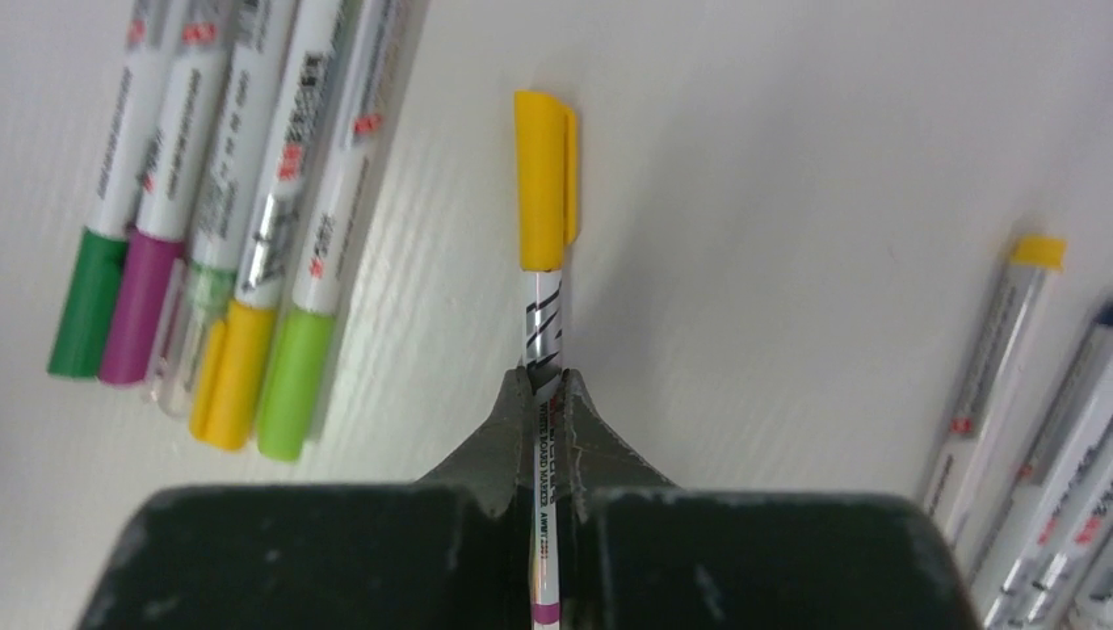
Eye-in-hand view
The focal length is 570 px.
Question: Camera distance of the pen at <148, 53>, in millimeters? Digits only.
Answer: 128

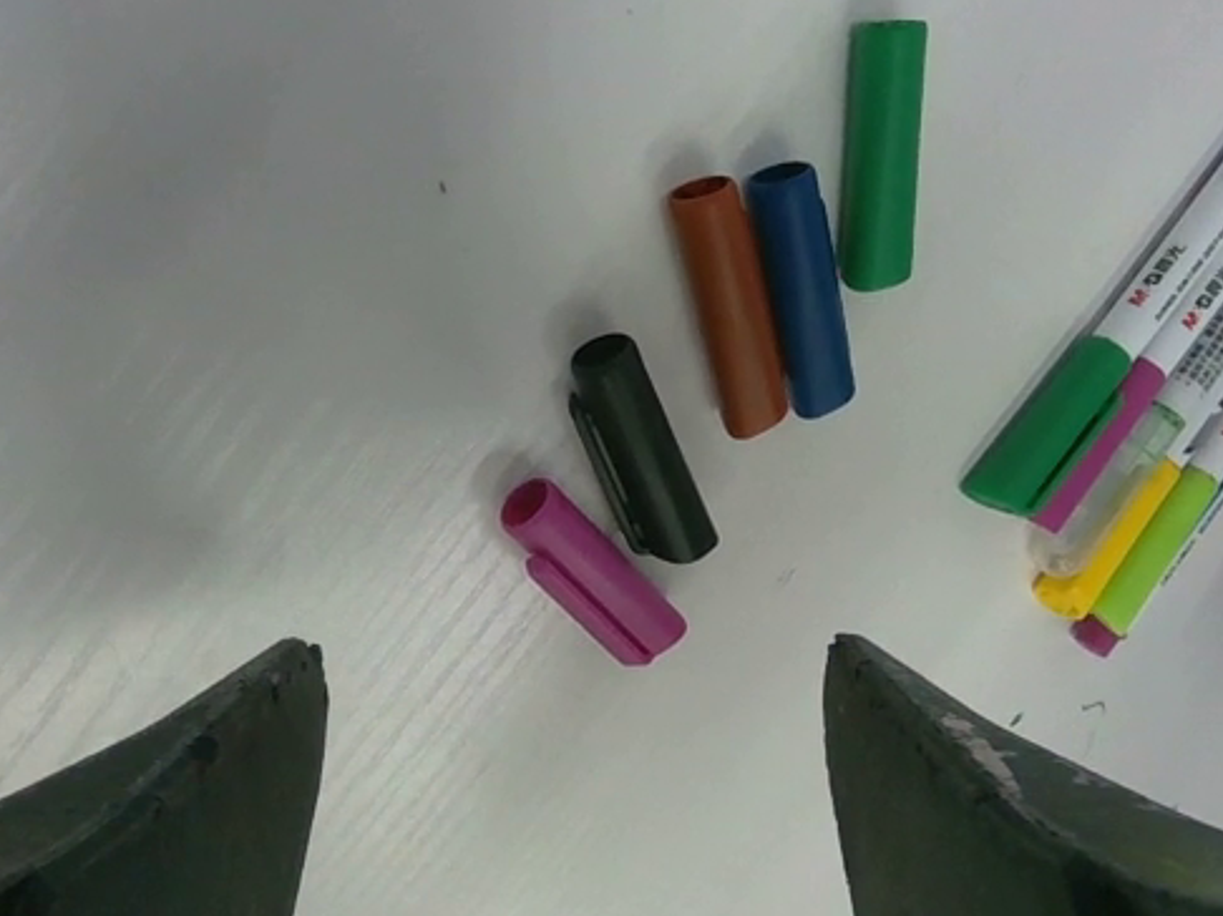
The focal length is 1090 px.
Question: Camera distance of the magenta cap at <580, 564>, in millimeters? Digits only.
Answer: 178

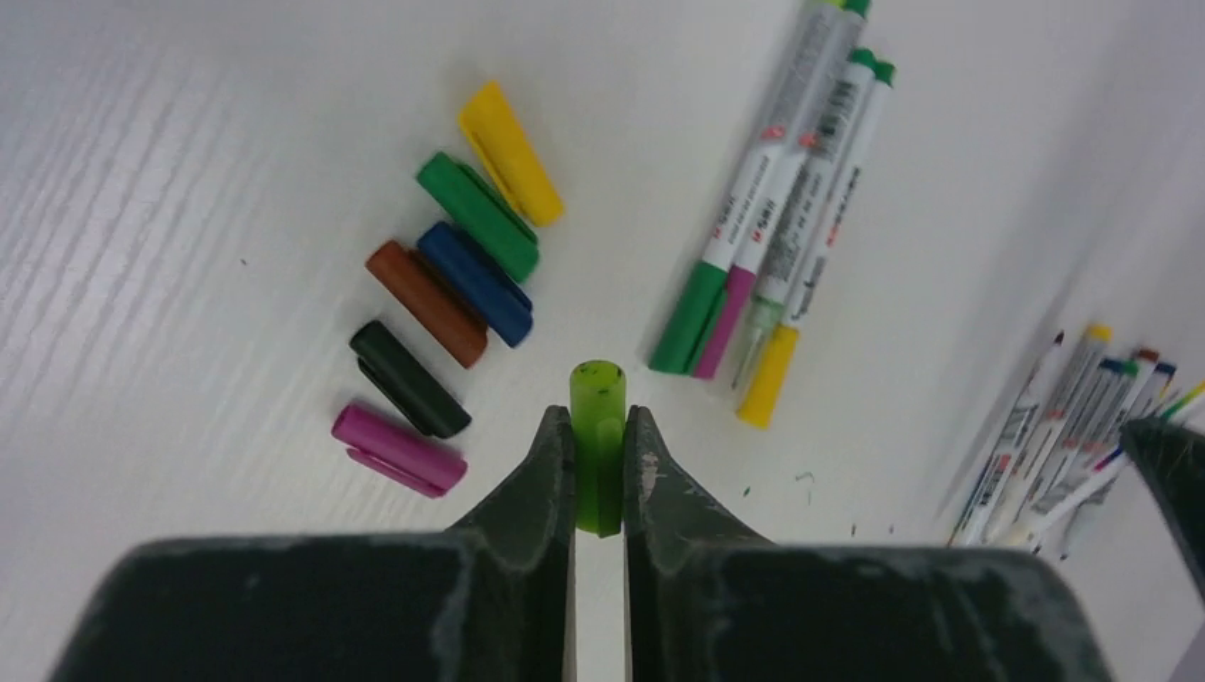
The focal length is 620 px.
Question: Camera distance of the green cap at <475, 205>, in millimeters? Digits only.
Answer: 169

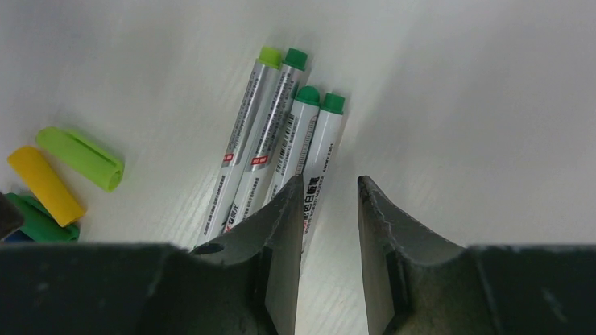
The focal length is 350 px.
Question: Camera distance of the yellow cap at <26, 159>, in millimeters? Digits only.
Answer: 163

